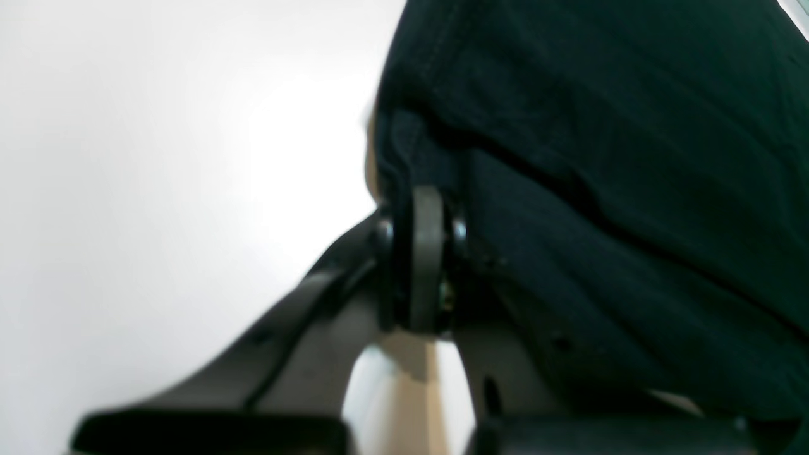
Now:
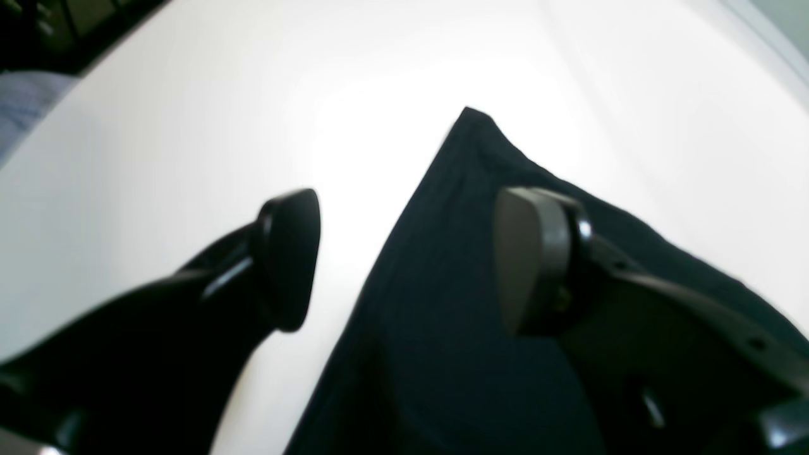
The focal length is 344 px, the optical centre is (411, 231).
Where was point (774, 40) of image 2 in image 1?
out of view
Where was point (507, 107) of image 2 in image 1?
out of view
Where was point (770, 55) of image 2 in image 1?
out of view
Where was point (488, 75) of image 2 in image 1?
out of view
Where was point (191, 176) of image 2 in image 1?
out of view
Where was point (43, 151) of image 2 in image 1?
out of view
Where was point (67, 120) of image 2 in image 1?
out of view
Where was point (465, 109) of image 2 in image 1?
out of view
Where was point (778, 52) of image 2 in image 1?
out of view
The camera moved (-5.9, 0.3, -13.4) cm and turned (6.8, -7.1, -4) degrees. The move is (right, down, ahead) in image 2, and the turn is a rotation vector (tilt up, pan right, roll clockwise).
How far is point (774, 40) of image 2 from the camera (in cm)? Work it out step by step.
Same point in image 1: out of view, so can't triangulate
Estimated depth: about 40.4 cm
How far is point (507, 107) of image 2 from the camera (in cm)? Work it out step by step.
Same point in image 1: out of view, so can't triangulate
Estimated depth: about 31.0 cm
